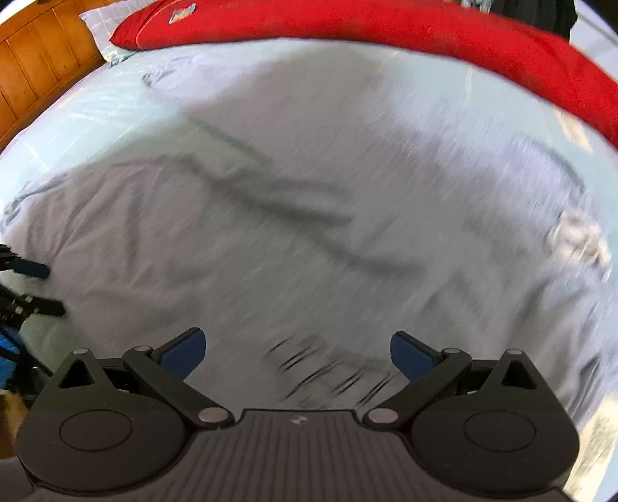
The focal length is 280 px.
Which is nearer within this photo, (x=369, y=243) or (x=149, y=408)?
(x=149, y=408)

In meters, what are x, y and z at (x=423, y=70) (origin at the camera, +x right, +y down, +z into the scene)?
(0.227, -0.356, 0.402)

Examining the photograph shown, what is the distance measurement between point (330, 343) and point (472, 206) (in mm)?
182

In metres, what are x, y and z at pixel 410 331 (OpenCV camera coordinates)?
(0.074, 0.045, 0.180)

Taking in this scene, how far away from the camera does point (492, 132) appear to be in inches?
11.59

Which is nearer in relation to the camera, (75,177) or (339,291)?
(339,291)

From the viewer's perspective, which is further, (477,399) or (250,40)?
(250,40)

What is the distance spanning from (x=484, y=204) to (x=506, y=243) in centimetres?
4.7

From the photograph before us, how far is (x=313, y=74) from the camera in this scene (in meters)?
0.411

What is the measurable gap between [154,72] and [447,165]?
74.3cm

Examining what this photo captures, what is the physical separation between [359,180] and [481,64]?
525mm

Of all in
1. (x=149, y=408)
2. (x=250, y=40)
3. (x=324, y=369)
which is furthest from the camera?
(x=250, y=40)

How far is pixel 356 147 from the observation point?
285 millimetres

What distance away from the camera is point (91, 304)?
219mm

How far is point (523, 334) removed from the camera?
0.163m

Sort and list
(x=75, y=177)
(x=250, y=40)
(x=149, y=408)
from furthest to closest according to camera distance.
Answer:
1. (x=250, y=40)
2. (x=75, y=177)
3. (x=149, y=408)

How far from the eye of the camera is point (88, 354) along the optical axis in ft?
0.256

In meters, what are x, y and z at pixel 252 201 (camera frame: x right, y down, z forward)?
(-0.043, -0.057, 0.256)

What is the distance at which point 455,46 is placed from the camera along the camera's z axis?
0.418m

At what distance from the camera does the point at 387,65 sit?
0.418 meters

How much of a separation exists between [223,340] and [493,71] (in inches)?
28.09

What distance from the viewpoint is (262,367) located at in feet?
0.594

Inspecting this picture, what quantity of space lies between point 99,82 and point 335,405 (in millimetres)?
1164
